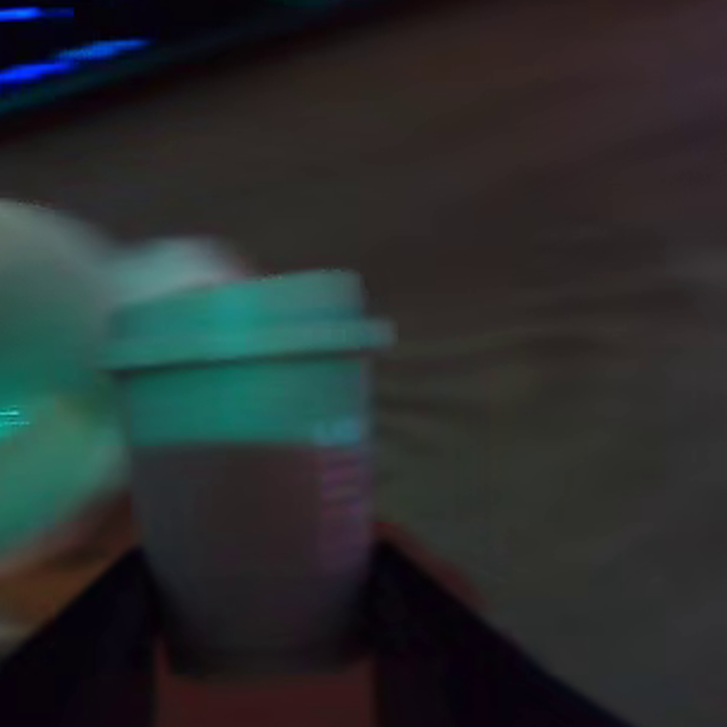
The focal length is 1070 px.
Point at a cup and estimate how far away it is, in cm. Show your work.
Pixel: (241, 377)
Opposite edges: (240, 283), (295, 667)
Span in pixels = √((295 − 240)² + (667 − 283)²) = 388 px
True span ≈ 4.1 cm
Distance = focal length × true span ÷ span in pixels = 1070 × 4.1 ÷ 388 = 11.3 cm
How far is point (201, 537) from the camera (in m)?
0.110
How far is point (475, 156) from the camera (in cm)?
32.3
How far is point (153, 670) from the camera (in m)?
0.116
